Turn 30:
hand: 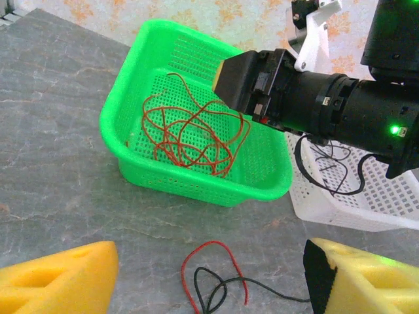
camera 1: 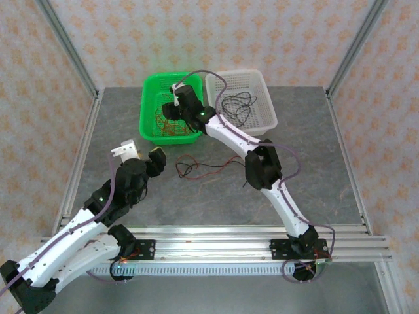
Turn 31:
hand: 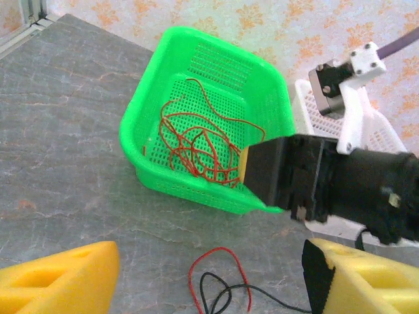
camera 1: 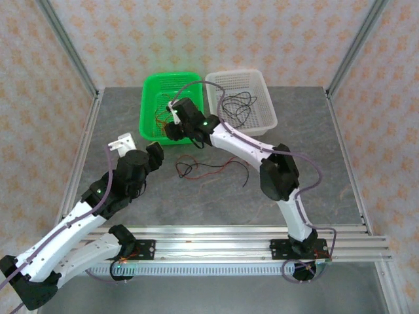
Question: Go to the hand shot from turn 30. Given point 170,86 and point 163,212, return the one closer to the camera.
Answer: point 163,212

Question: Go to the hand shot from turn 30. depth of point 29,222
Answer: 0.287 meters

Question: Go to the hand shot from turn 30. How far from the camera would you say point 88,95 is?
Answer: 0.438 meters

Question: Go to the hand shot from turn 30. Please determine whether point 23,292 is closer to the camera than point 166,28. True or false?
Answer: true

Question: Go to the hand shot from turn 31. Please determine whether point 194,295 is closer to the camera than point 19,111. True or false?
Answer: true

